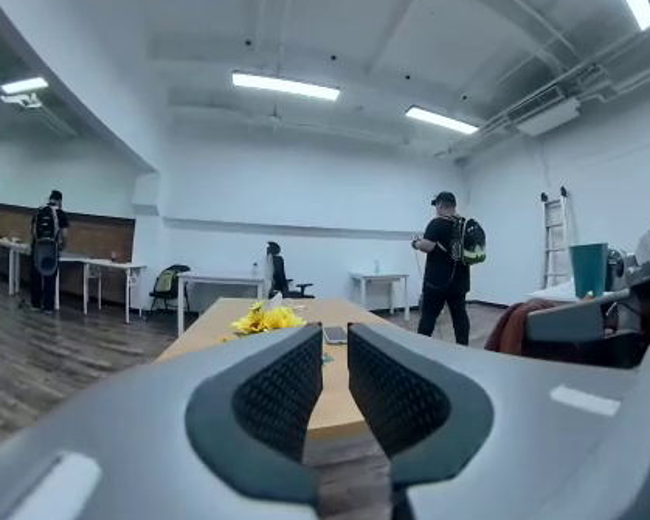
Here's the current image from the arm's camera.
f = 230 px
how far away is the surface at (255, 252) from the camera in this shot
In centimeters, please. Depth: 353.0 centimeters.
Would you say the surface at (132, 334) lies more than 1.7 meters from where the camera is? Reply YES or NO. YES
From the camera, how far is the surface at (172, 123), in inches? Somewhere near 114.6 inches.
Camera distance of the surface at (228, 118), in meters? Around 3.074 meters.
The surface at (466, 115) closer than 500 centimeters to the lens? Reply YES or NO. YES
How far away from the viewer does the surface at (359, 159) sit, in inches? About 146.8 inches.
